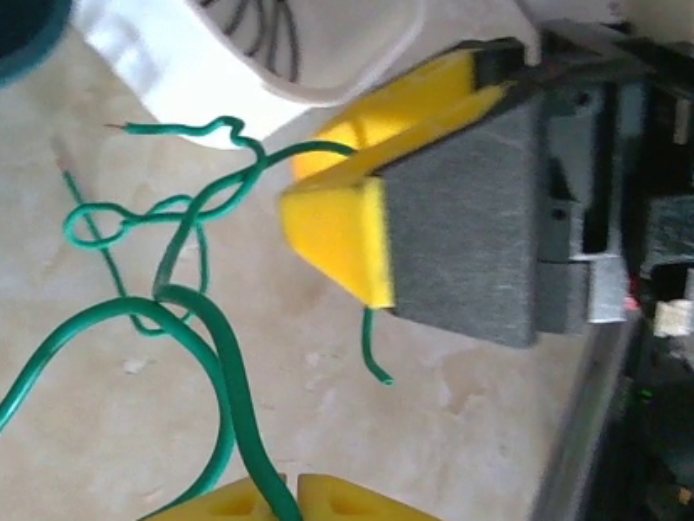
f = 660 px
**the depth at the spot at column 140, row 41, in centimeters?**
I'd say 23.9 cm.

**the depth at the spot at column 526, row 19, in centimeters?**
58.1 cm from the camera.

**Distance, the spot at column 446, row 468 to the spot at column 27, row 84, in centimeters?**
Just about 24.3 cm.

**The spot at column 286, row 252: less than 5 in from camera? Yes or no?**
No

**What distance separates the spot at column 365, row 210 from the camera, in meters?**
It's roughly 0.147 m from the lens.

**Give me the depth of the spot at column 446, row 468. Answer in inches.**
Around 12.3 in.

